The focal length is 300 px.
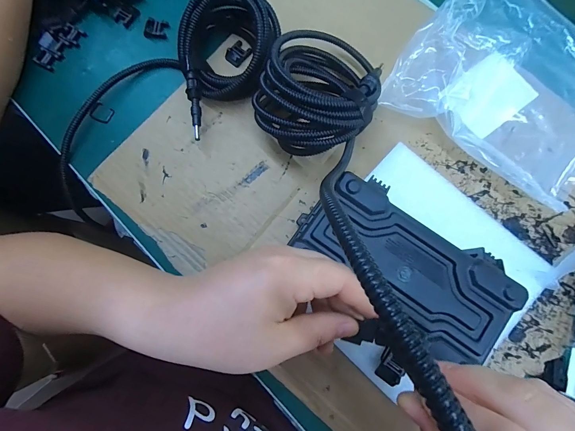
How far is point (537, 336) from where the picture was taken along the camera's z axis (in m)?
0.298

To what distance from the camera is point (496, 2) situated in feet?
1.111

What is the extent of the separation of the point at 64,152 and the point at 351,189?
0.318m

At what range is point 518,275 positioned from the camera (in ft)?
0.978

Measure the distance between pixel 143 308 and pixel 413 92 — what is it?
0.314 meters

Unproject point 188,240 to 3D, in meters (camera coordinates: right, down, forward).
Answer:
(-0.105, 0.027, 0.322)

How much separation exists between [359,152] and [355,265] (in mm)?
154

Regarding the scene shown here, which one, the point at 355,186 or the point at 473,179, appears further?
the point at 473,179

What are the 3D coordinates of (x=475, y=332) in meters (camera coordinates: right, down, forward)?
(0.133, 0.083, 0.215)

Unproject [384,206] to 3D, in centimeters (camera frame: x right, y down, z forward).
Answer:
(7.4, -0.7, 23.3)

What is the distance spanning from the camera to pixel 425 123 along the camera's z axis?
339 mm

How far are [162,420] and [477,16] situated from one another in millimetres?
477

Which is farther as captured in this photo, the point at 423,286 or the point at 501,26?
the point at 501,26

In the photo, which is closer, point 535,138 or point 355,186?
point 355,186

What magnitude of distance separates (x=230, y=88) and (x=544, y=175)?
339mm

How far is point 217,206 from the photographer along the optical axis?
0.327 metres

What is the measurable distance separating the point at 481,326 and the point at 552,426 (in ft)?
0.379

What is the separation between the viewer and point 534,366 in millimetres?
292

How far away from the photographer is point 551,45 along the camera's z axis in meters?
0.346

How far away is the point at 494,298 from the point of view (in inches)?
8.57

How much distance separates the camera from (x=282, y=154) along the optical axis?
13.28 inches
